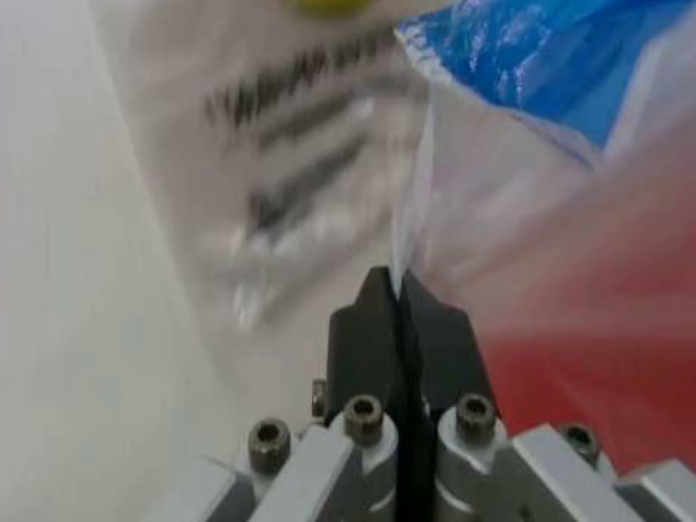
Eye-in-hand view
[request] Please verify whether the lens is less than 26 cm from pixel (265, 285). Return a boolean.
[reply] false
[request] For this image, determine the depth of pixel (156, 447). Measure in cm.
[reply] 37.1
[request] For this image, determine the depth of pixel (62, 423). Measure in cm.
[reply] 32.4
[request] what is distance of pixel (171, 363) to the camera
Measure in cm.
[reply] 35.4
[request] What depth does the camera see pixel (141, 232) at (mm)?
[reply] 309
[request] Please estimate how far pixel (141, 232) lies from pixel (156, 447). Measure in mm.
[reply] 143
